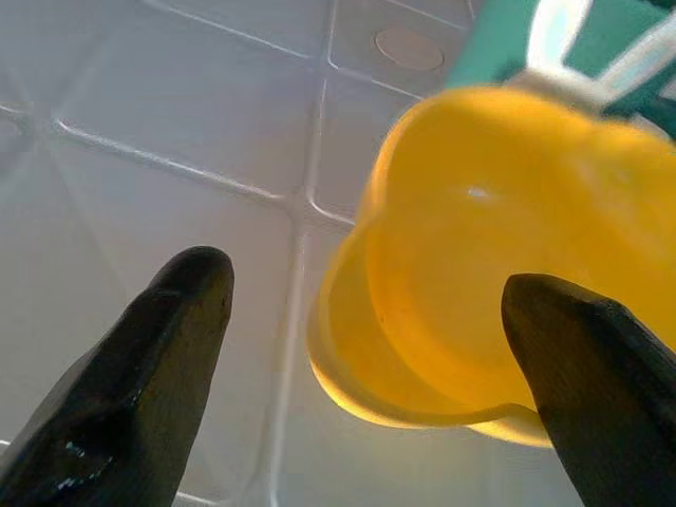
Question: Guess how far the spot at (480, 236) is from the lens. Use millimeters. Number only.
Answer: 158

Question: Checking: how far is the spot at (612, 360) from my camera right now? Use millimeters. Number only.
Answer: 68

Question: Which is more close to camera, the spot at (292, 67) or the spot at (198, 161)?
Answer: spot at (198, 161)

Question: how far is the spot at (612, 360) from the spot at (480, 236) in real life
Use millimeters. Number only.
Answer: 93

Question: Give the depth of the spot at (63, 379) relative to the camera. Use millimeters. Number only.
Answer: 61

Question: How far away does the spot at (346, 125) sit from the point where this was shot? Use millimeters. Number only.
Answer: 214

